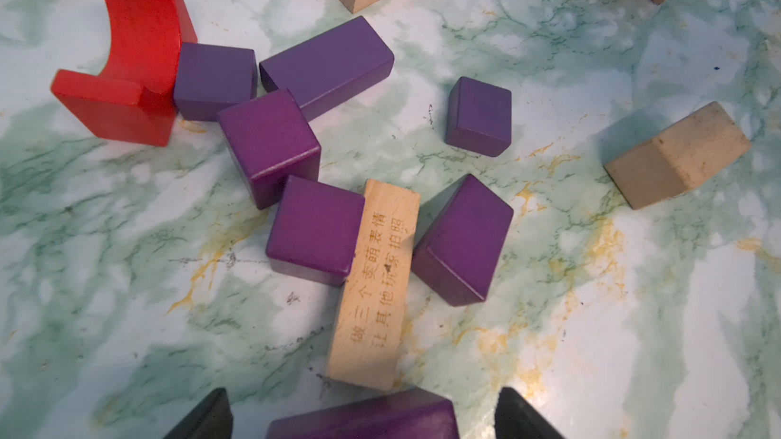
### If a banner gradually covered the image from the bottom up, which of the purple bar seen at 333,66 or the purple cube seen at 457,252 would be hidden first?
the purple cube

### In a swap of the purple cube seen at 457,252 and the purple bar, is the purple bar's trip across the image toward the left or right?
right

### In a mirror-image copy of this photo, is the purple cube seen at 457,252 to the right or left of the purple bar?
left

### Compared with the purple bar, does the purple cube seen at 457,252 have more room between it and the photo's bottom edge?
no

